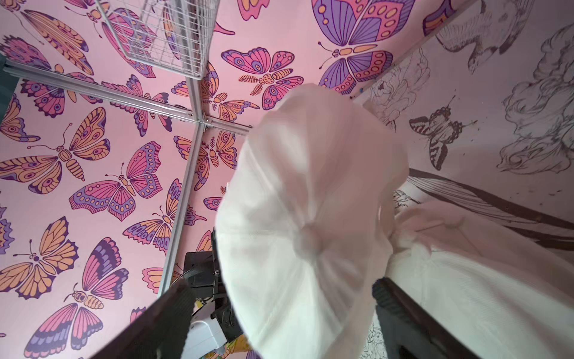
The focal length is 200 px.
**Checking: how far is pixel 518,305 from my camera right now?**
roughly 110 millimeters

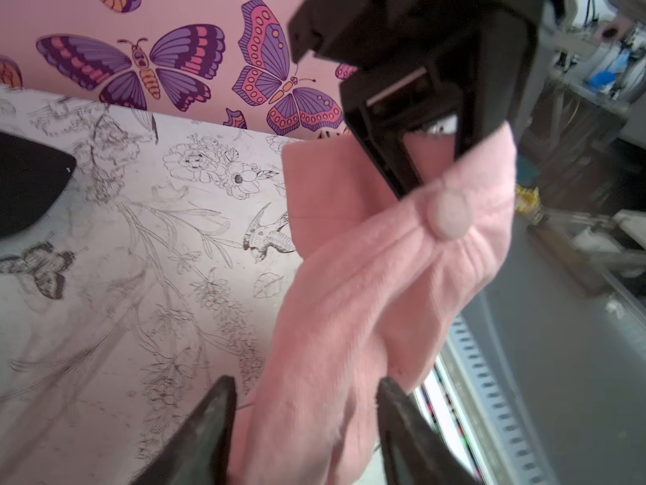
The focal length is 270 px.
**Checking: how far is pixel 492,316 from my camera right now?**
roughly 441 millimeters

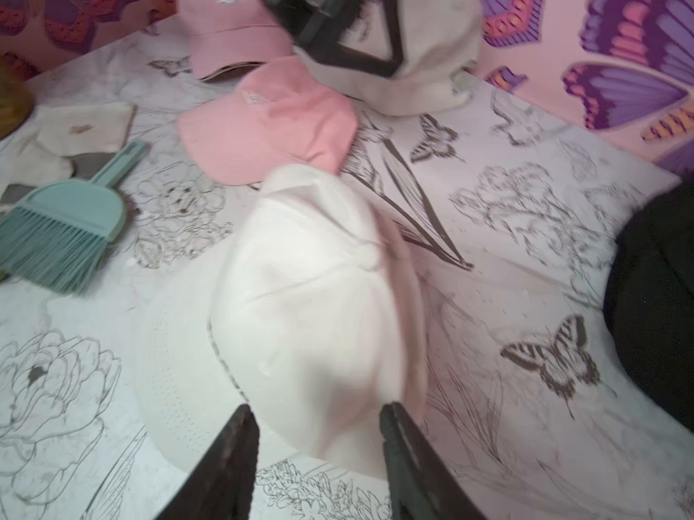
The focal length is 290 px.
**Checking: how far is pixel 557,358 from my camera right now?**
roughly 281 millimeters

